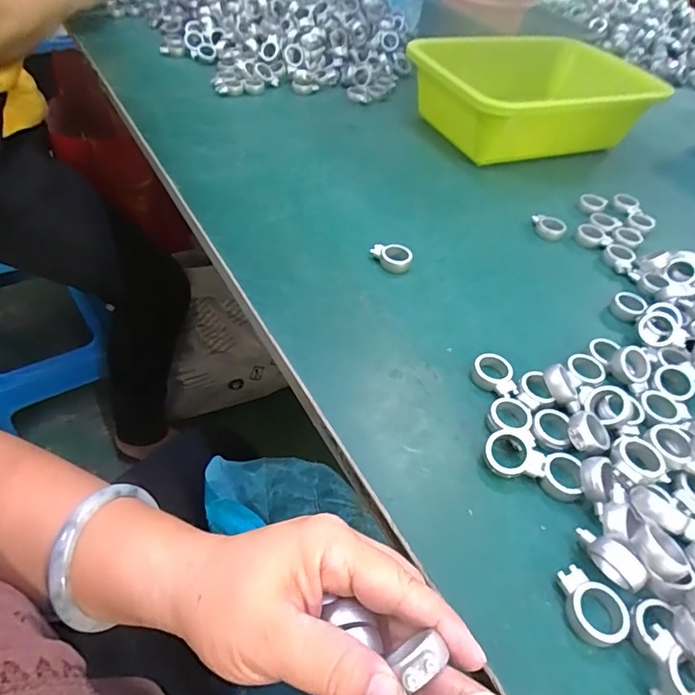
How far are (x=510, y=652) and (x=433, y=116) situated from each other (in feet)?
1.767

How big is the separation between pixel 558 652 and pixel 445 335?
0.641 ft

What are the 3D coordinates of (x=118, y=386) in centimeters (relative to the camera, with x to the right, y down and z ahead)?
(-48.8, 8.3, 102.7)

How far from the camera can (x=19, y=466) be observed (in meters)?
0.257

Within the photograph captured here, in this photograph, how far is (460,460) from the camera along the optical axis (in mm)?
282

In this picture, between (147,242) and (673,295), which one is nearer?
(673,295)

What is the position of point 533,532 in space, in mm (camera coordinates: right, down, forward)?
(98, 98, 254)

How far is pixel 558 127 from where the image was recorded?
0.512 metres

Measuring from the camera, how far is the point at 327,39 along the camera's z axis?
66.9 cm

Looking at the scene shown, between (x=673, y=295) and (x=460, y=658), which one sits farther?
(x=673, y=295)

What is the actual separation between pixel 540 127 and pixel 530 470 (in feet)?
1.285

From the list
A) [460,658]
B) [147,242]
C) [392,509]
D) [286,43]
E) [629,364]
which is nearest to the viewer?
[460,658]

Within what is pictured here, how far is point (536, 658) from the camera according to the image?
0.708ft

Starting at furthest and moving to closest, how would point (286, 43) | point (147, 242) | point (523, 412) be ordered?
1. point (147, 242)
2. point (286, 43)
3. point (523, 412)

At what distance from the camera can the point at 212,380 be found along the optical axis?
0.960 m

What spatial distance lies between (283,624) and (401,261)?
0.913ft

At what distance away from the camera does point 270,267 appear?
1.236ft

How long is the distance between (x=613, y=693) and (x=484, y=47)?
64.7 centimetres

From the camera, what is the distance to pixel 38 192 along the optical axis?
2.095 ft

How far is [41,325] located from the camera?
124.5cm

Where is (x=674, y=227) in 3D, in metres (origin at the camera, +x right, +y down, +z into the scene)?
(0.326, -0.119, 0.479)

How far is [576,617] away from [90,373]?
3.273 ft

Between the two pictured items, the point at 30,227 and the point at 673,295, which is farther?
the point at 30,227
